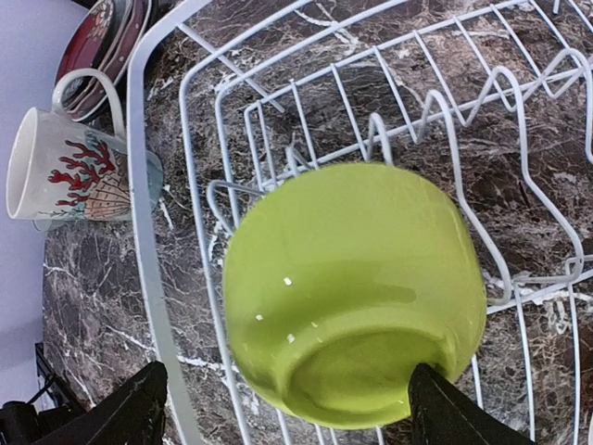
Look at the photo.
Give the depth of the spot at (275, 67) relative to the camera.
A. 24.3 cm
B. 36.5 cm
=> A.
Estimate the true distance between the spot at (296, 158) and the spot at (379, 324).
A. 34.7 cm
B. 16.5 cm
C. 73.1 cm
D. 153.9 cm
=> B.
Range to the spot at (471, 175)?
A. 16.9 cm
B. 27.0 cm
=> A.
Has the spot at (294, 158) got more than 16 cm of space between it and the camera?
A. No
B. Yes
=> B.
